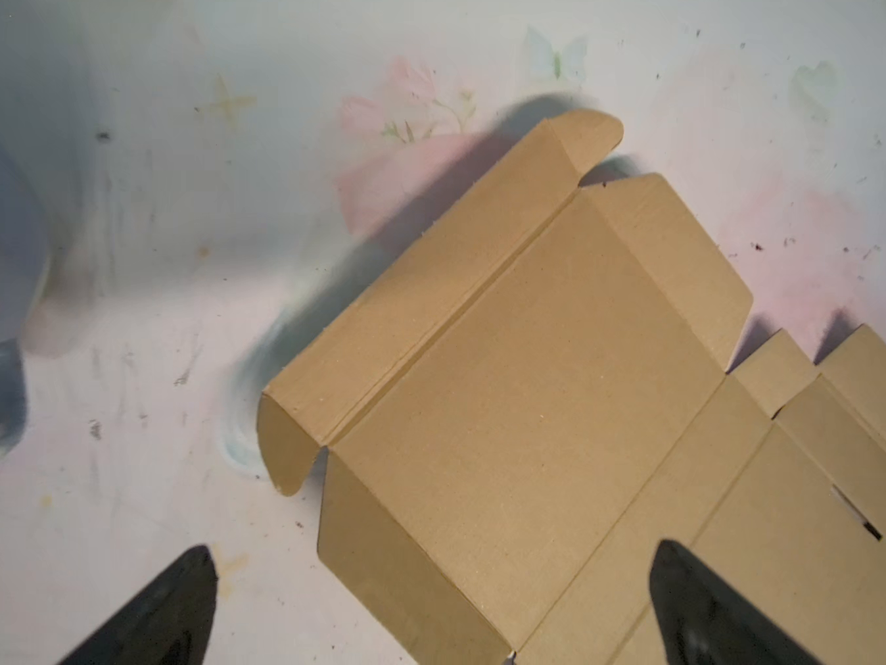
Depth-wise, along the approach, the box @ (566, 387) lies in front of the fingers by 5.7 inches.
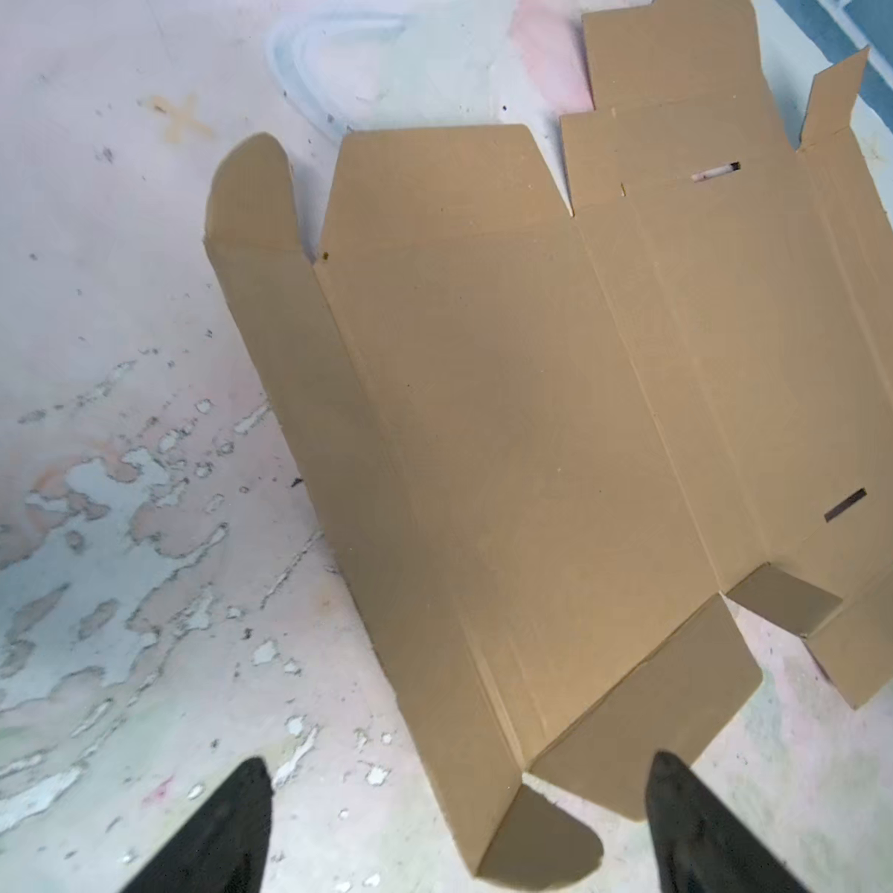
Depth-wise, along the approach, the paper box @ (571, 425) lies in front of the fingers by 6.3 inches.
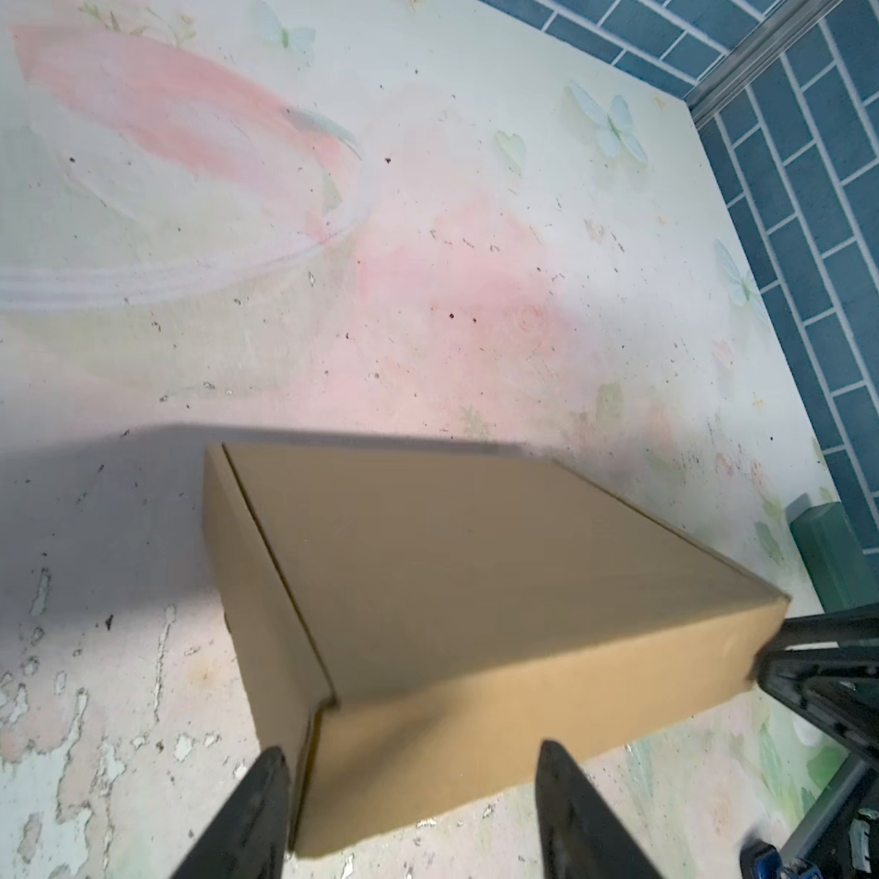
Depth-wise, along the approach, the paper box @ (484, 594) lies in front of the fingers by 2.4 inches.
